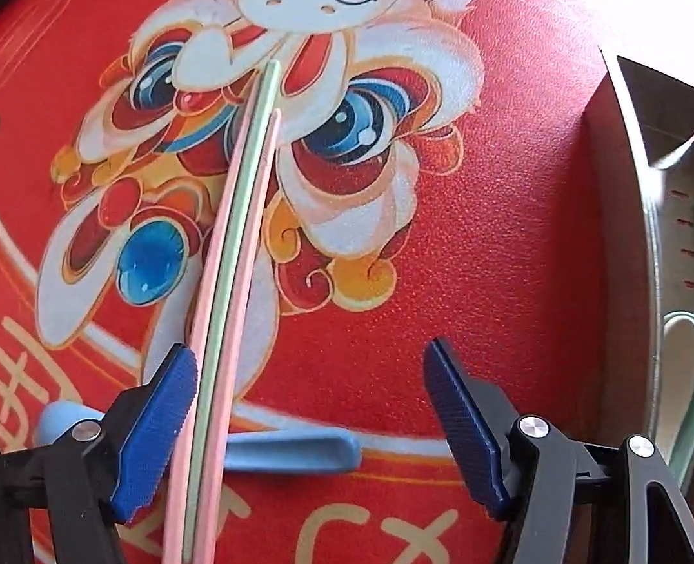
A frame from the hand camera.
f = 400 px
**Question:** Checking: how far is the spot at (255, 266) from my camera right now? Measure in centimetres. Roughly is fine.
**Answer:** 15cm.

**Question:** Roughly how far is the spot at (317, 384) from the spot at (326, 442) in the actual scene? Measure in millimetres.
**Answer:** 25mm.

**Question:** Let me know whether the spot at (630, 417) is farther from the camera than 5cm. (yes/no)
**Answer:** Yes.

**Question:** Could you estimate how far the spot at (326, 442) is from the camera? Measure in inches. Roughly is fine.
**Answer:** 5in.

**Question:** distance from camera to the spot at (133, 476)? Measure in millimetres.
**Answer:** 68mm.

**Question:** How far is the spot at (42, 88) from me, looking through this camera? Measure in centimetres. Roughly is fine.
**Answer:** 19cm.

